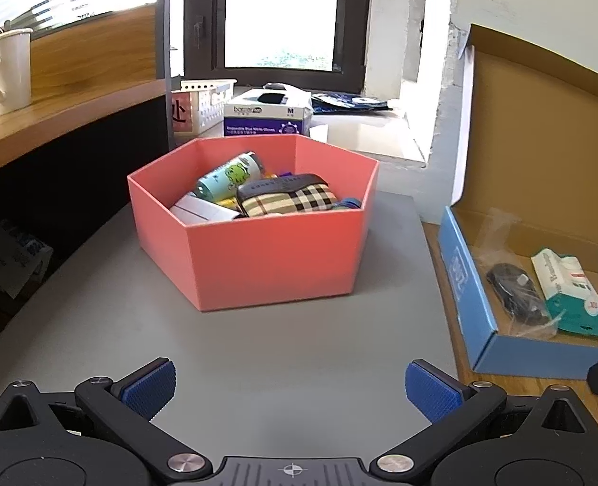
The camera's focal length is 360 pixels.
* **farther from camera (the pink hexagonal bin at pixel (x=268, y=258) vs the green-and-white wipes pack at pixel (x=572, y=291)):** The green-and-white wipes pack
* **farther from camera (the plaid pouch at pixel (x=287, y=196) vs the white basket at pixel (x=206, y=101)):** The white basket
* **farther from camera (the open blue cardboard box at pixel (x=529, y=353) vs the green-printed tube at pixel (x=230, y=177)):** The green-printed tube
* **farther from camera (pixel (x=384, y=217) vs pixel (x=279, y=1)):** Pixel (x=279, y=1)
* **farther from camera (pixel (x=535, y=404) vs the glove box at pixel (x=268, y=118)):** The glove box at pixel (x=268, y=118)
